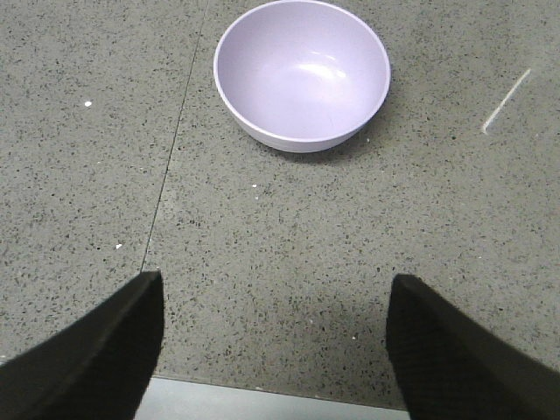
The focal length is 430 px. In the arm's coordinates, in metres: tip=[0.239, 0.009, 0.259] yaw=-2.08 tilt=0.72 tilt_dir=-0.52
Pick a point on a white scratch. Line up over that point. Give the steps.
White scratch: pixel (520, 80)
Where the gripper would land: (270, 334)
Error right in the picture ≈ 0.229 m
Error up in the picture ≈ 0.230 m
Picture right, in the arm's axes = (cos(yaw), sin(yaw)) = (cos(-2.08), sin(-2.08)) = (-0.487, -0.873)
Picture up, in the arm's axes = (-sin(yaw), cos(yaw)) = (0.873, -0.487)
Move = error right × picture right + error up × picture up = 0.229 × (-0.487, -0.873) + 0.230 × (0.873, -0.487) = (0.089, -0.312) m
New position = tip + move = (0.239, 0.009) + (0.089, -0.312) = (0.328, -0.303) m
Distance to move = √(0.089² + (-0.312)²) = 0.324 m
Lined up already (within 0.02 m)? 0.324 ≥ 0.02, so no
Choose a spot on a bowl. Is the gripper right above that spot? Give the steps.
Bowl: pixel (302, 70)
Where the gripper would land: (270, 334)
Error right in the picture ≈ 0.025 m
Error up in the picture ≈ 0.222 m
Picture right, in the arm's axes = (cos(yaw), sin(yaw)) = (cos(-2.08), sin(-2.08)) = (-0.487, -0.873)
Picture up, in the arm's axes = (-sin(yaw), cos(yaw)) = (0.873, -0.487)
Move = error right × picture right + error up × picture up = 0.025 × (-0.487, -0.873) + 0.222 × (0.873, -0.487) = (0.182, -0.130) m
New position = tip + move = (0.239, 0.009) + (0.182, -0.130) = (0.421, -0.121) m
Distance to move = √(0.182² + (-0.130)²) = 0.224 m
Lined up (within 0.02 m)? 0.224 ≥ 0.02, so no
